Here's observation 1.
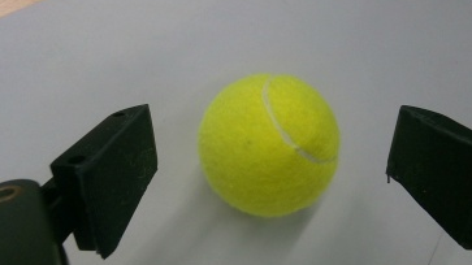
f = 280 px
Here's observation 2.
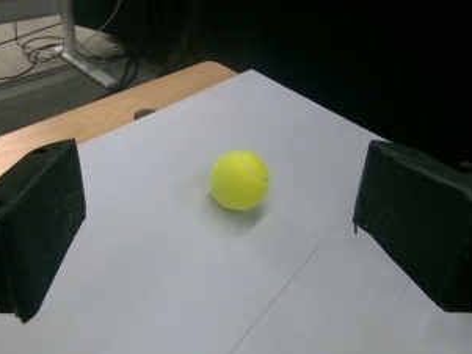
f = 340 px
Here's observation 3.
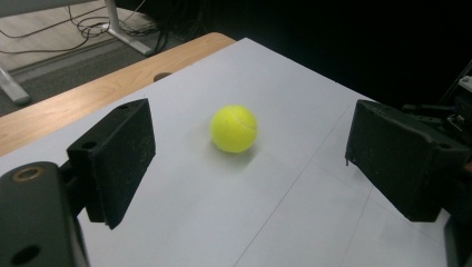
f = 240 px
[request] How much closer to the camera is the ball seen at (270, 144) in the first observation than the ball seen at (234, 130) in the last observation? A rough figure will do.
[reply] 8 inches
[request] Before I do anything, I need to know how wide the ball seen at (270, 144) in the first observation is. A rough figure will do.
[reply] 2 inches
